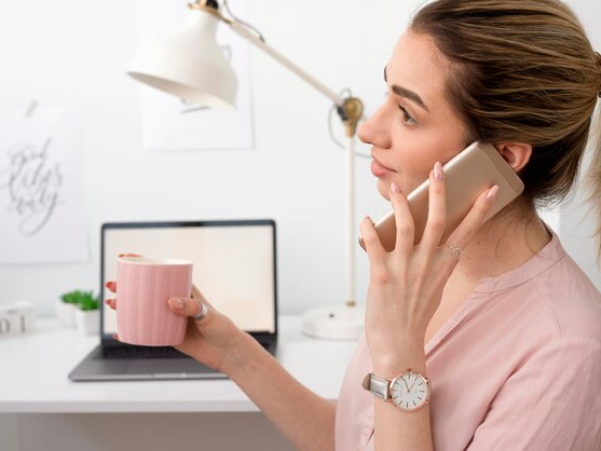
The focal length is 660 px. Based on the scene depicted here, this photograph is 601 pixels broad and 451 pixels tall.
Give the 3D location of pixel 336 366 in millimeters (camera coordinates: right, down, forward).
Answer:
(65, 258, 1207)

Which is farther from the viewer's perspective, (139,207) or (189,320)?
(139,207)

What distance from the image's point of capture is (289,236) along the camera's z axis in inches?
62.6

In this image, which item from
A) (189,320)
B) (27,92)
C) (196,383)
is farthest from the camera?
(27,92)

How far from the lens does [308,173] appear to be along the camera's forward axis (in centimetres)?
157

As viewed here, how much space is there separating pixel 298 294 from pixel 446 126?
94cm

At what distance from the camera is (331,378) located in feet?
3.75

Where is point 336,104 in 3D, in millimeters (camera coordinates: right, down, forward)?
(74, -253, 1377)

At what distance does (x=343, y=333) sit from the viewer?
4.46 ft

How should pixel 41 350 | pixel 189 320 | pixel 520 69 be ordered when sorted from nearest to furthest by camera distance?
1. pixel 520 69
2. pixel 189 320
3. pixel 41 350

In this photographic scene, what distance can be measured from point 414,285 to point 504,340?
13 cm

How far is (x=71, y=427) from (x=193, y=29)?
0.88 m

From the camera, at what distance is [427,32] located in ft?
2.42

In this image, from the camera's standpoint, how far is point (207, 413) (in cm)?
141

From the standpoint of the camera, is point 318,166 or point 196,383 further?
point 318,166

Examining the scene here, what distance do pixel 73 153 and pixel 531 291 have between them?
3.91 feet

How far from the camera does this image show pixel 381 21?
59.1 inches

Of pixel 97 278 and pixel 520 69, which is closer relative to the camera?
pixel 520 69

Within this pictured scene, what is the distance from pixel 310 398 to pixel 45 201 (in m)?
0.96

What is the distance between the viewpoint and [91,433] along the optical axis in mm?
1435

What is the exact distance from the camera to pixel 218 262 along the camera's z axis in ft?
4.55

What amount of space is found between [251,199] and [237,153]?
0.11 meters

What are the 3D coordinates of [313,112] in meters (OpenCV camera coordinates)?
(0.03, -0.26, 1.55)
